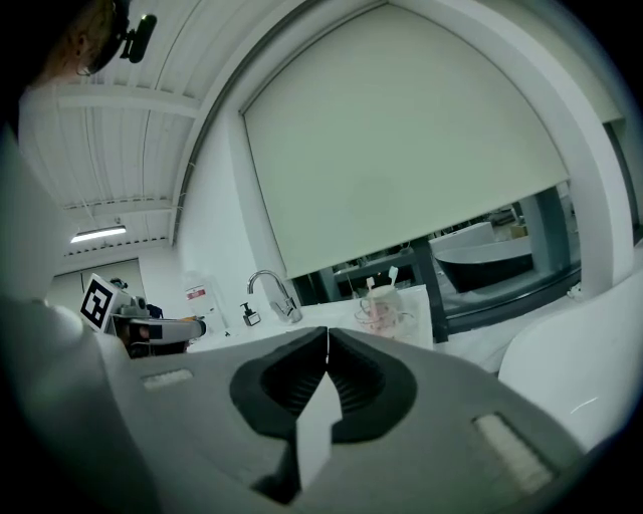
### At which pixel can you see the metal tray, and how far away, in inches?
no metal tray visible

### Where in the image can you see the cup?
(382, 307)

